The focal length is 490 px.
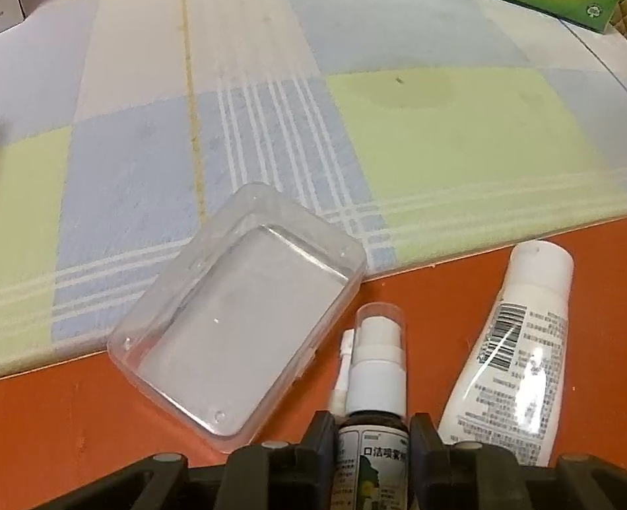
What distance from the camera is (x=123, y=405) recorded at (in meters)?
0.169

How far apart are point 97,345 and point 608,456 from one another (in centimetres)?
20.9

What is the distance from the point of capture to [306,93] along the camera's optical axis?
0.266 meters

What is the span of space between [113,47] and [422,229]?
0.788 ft

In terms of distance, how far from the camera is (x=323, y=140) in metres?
0.244

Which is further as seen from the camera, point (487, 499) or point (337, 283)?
point (337, 283)

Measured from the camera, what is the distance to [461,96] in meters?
0.271

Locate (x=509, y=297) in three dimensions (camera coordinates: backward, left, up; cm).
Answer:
(-17.4, -7.3, -1.5)

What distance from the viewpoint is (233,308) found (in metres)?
0.190

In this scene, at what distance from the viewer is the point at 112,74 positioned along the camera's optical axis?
0.277m

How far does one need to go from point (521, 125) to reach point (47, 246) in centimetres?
25.8

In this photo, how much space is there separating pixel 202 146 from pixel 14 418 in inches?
6.04

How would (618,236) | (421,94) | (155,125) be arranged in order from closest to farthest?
(618,236) → (155,125) → (421,94)

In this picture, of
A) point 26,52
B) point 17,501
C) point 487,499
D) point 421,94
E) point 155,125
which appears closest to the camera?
point 487,499

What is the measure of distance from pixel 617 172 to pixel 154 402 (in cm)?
26.9

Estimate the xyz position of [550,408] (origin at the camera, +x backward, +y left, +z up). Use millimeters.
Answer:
(-155, -84, -54)

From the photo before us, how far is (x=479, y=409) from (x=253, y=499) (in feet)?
0.355

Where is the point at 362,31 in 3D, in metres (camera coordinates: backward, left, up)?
(-0.307, -0.029, 0.151)

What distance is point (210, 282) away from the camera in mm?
197

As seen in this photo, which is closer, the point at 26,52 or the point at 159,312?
the point at 159,312

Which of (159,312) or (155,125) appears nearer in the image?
(159,312)

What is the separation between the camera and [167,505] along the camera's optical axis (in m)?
0.077

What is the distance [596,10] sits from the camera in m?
0.324
